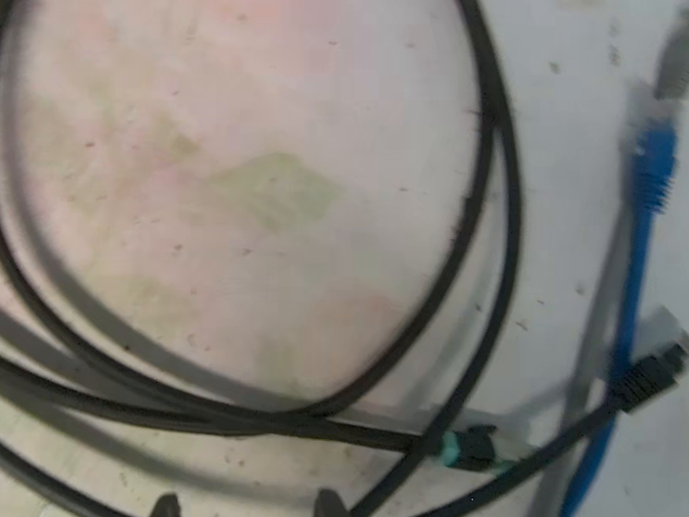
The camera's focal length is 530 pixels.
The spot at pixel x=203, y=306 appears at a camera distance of 191 mm.
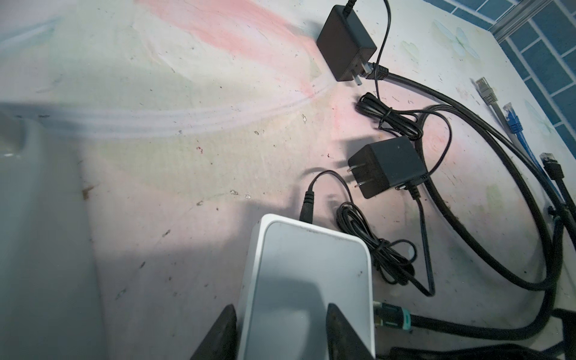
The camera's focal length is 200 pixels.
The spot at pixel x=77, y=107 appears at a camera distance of 113 mm.
